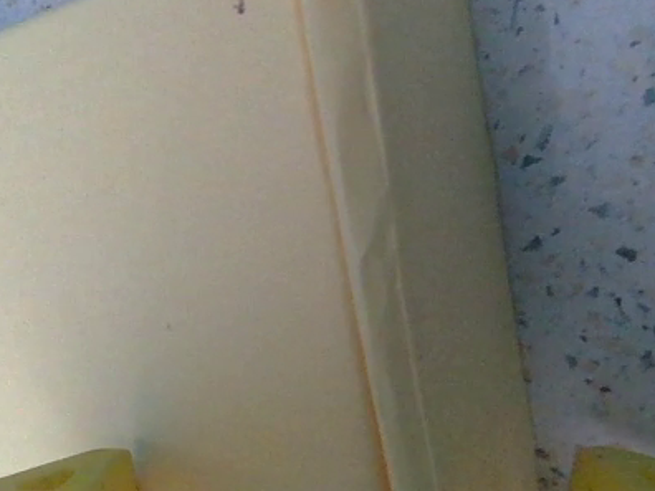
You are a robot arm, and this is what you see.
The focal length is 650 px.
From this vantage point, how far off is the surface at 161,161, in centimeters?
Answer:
about 8.2 centimeters
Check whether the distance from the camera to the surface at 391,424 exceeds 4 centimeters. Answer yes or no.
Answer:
yes
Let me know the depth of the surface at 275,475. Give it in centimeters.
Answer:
about 8.0 centimeters
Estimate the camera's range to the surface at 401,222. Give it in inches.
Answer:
about 2.8 inches
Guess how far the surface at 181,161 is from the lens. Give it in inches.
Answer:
about 3.1 inches
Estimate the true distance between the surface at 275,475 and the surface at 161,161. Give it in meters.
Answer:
about 0.042 meters
